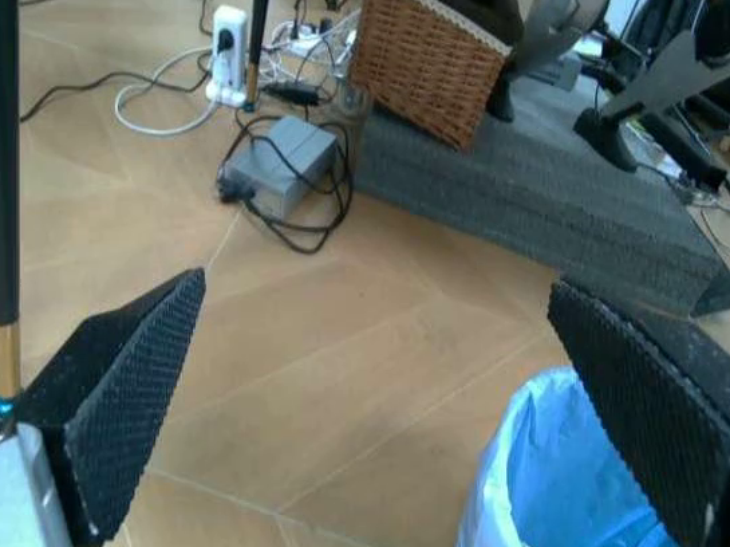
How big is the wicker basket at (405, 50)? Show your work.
Actual span: about 26.9 cm
Endpoints: (361, 25), (486, 97)
Span in the image = sqrt((486 - 361)^2 + (97 - 25)^2) = 144 px
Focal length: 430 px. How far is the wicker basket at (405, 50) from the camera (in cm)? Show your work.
Depth = focal length * actual span / span in the image = 430 * 26.9 / 144 = 80.3 cm
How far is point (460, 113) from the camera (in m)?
0.869
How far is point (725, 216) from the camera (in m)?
1.314
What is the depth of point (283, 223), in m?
0.772
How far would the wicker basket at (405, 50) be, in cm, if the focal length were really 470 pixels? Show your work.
Depth = focal length * actual span / span in the image = 470 * 26.9 / 144 = 87.8 cm
